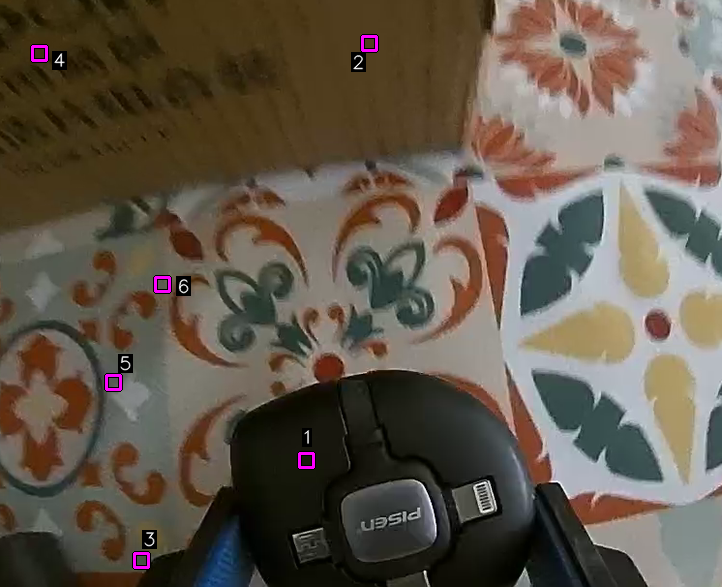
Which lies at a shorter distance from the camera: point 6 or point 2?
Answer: point 2
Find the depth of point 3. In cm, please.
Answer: 14.4
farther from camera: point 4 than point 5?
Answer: No
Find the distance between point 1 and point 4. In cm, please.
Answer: 9.6
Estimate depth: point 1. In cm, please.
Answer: 10.0
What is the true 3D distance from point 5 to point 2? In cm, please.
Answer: 11.4
